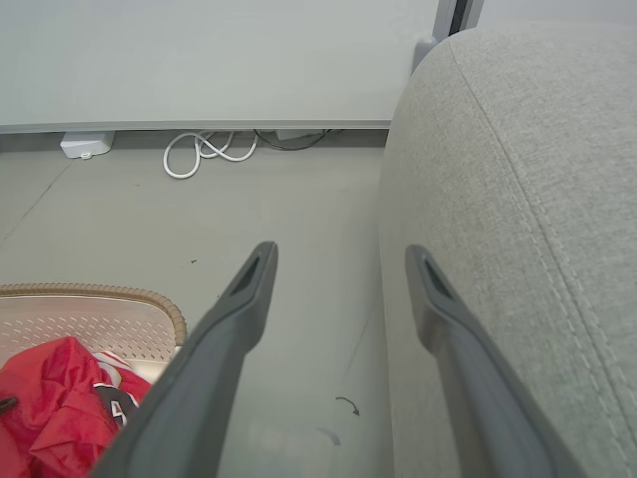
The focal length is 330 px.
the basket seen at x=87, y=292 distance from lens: 331 mm
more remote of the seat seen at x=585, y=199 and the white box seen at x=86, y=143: The white box
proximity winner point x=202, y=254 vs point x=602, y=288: Point x=602, y=288
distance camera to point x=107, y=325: 363 mm
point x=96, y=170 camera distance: 693 mm
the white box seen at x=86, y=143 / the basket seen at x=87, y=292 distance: 529 mm
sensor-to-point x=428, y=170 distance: 227 mm
